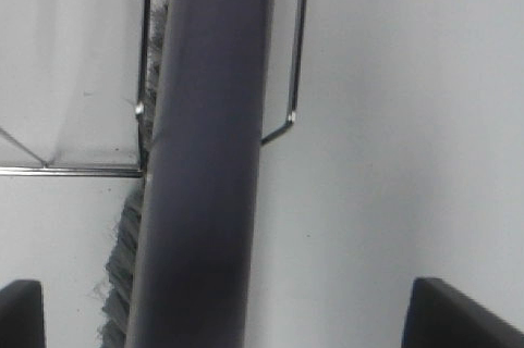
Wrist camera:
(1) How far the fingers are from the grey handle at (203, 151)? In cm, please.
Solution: 4.6 cm
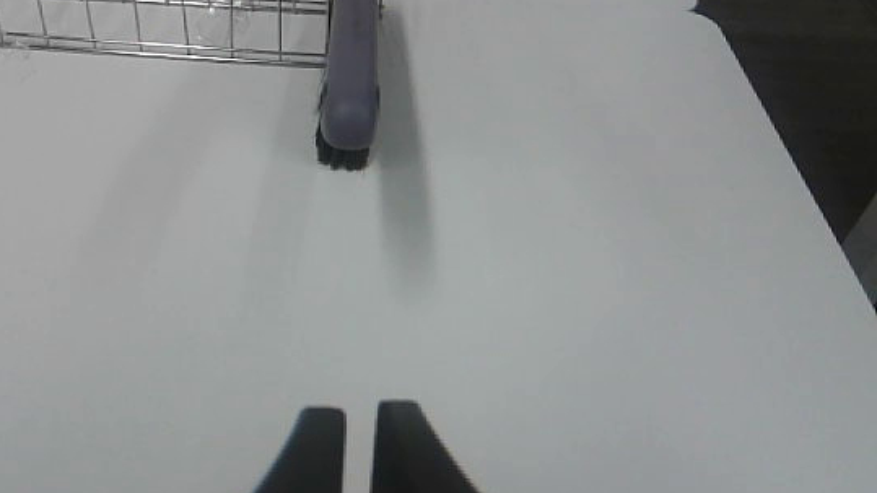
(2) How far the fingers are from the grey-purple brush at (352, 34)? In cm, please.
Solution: 37.8 cm
